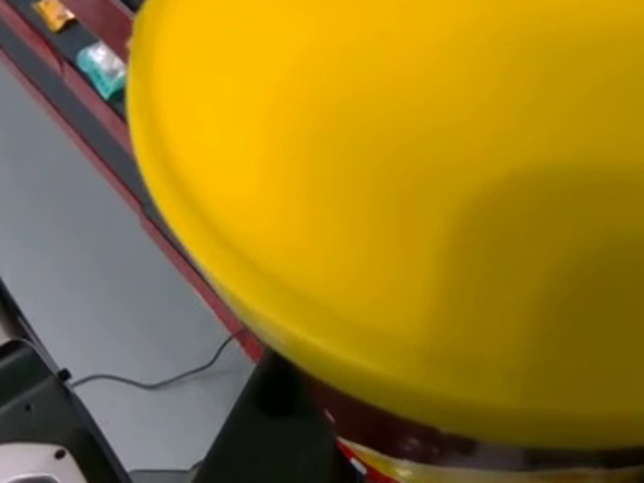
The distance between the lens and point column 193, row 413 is 128.4cm.
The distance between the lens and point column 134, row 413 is 130.6cm.
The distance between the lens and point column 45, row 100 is 174.4cm.
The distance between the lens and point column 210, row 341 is 134.1cm.
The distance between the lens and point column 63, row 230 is 155.4cm.
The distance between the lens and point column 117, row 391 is 133.8cm.
